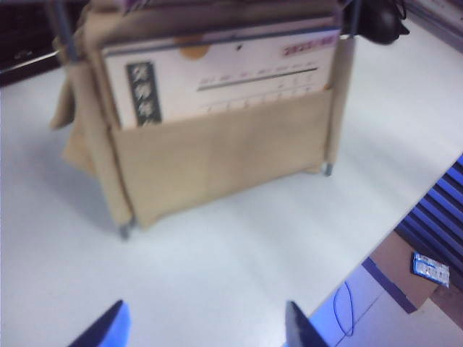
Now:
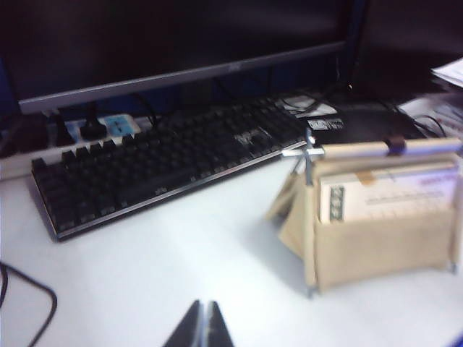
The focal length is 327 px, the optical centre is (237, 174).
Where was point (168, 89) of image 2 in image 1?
out of view
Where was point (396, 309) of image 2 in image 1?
[337, 193]
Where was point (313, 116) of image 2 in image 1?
out of view
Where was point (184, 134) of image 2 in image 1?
out of view
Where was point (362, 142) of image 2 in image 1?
out of view
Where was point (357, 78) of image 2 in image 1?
out of view
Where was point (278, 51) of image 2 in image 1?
out of view
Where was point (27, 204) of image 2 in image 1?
out of view
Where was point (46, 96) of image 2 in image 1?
out of view
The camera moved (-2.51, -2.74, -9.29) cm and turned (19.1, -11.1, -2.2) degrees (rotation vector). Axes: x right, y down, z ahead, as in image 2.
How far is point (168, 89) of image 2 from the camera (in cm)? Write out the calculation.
Same point in image 1: out of view, so can't triangulate
Depth by eye ≈ 63.6 cm
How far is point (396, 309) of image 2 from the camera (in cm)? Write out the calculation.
Same point in image 1: (337, 193)
Lens distortion: small
Without the rotation = (337, 193) rotated by (-19.1, 11.1, 2.2) degrees = (421, 323)
Shift in x = 421 - 396 = 25 px
Pixels from centre = 421 - 237 = 184 px
Depth = (focal length × move right - pixels from centre × move ahead) / shift = (327 × (-2.51) - 184 × (-9.29)) / 25 = (-820.77 - (-1709.36)) / 25 = 888.59 / 25 = 35.5 cm
